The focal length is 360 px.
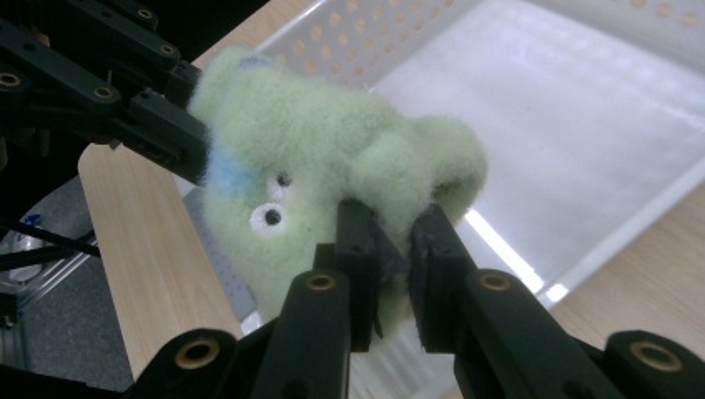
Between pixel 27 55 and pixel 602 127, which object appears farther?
pixel 602 127

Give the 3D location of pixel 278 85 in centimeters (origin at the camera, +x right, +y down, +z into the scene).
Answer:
(-1.9, -2.9, 9.3)

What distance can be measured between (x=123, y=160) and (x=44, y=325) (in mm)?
1161

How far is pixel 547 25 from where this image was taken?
0.256 meters

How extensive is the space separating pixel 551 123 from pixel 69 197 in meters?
1.590

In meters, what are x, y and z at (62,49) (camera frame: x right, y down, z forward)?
(-0.118, -0.061, 0.147)

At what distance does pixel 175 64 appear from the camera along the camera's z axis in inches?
5.83

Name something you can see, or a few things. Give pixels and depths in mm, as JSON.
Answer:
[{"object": "plush toy", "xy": [318, 167], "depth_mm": 90}]

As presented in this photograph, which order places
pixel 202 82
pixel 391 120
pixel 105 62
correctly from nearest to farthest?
pixel 391 120, pixel 202 82, pixel 105 62

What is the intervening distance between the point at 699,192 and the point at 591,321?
0.088m

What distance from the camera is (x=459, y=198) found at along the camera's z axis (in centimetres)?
10.4

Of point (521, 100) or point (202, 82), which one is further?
point (521, 100)

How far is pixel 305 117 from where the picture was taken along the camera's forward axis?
9.0 centimetres

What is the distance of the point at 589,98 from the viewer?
223 millimetres

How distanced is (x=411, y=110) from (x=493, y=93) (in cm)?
5.7

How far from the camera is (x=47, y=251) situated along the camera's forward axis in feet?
3.768

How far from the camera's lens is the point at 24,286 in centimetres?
123.7

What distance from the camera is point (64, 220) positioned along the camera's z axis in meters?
1.264
